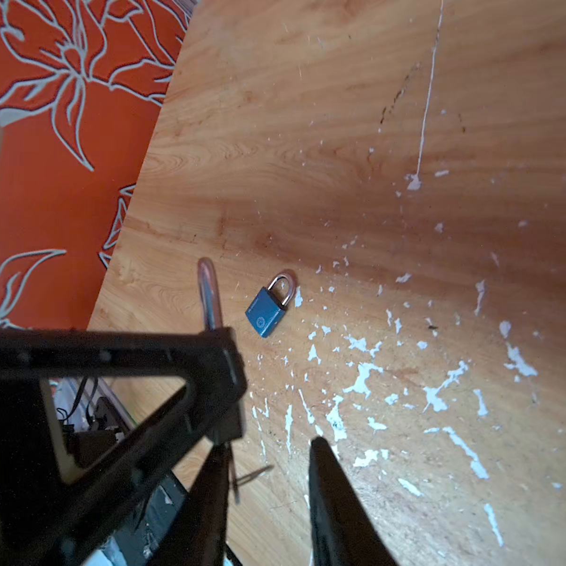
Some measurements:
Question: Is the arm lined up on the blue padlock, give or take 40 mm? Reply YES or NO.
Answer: NO.

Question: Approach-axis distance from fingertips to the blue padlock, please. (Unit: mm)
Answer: 209

